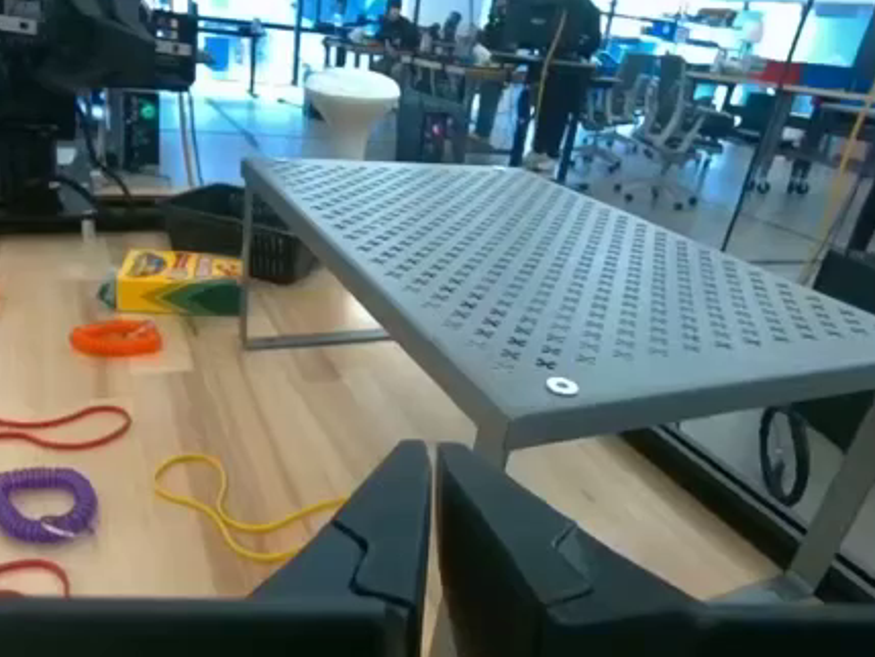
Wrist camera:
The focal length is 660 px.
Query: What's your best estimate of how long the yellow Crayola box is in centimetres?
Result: ~9.3 cm
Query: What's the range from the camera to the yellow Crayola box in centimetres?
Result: ~51.7 cm
